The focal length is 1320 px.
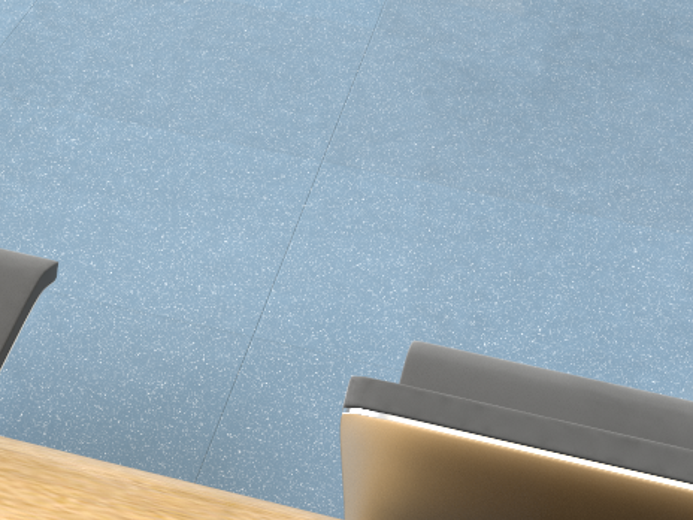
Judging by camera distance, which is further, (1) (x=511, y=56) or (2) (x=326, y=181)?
(1) (x=511, y=56)

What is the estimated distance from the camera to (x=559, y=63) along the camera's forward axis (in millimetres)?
2856

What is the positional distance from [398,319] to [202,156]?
0.55 meters

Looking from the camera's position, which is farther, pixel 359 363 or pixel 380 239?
pixel 380 239

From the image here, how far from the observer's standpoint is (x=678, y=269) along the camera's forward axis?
2394 millimetres

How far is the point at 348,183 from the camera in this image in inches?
98.6

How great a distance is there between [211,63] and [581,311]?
969 millimetres

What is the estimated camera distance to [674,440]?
1557 mm

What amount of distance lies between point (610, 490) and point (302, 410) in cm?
118

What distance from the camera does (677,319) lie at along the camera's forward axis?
2300 mm

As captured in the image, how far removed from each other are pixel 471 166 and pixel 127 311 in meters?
0.75

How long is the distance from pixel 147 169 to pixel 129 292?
1.09 feet

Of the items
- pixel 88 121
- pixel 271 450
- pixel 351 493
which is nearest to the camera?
pixel 351 493

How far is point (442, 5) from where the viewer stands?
300 centimetres

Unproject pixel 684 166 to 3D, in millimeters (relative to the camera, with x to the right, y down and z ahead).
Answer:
(664, -185, 2620)

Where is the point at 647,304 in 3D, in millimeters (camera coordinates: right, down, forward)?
(521, 75, 2322)

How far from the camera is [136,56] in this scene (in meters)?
2.76

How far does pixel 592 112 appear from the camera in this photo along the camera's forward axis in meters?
2.73

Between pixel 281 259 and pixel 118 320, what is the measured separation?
0.31m

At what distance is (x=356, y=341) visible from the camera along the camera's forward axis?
7.22 ft

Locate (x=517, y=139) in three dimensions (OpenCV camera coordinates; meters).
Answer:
(0.34, -0.24, 2.64)

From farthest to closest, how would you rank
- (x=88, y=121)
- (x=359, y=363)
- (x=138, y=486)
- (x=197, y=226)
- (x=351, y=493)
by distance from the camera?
(x=88, y=121)
(x=197, y=226)
(x=359, y=363)
(x=351, y=493)
(x=138, y=486)

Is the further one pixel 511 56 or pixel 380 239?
pixel 511 56
